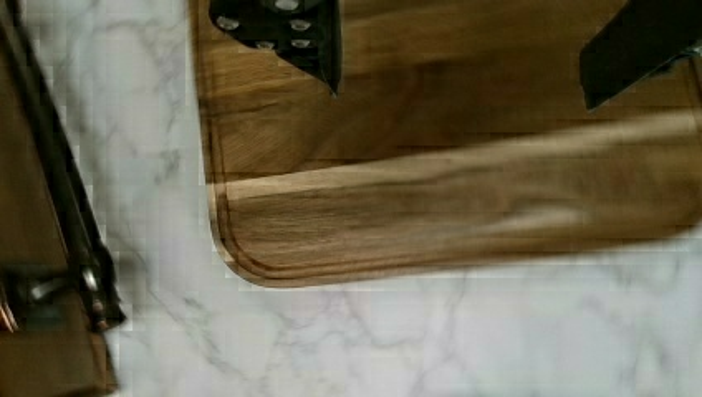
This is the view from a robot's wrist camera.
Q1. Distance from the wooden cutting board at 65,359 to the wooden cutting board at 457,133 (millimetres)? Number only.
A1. 328

